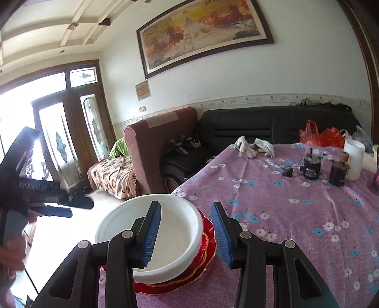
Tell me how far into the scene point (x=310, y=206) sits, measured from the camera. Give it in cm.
approximately 25.2 centimetres

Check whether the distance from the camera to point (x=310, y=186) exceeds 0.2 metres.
yep

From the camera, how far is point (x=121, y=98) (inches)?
approximately 105.1 inches

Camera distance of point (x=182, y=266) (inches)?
approximately 5.2 inches

